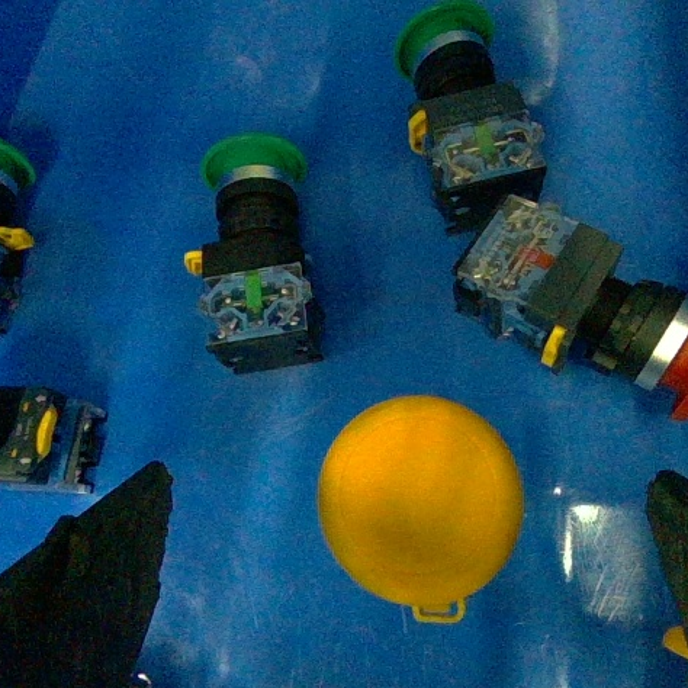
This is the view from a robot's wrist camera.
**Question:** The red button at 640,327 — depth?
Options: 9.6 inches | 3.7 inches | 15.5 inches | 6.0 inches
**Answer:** 6.0 inches

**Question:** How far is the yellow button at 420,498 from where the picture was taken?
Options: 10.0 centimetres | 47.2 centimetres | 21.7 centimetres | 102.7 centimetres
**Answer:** 10.0 centimetres

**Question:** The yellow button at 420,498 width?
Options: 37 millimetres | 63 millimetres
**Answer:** 37 millimetres

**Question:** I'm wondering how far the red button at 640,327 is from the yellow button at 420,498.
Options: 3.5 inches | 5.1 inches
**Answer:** 3.5 inches

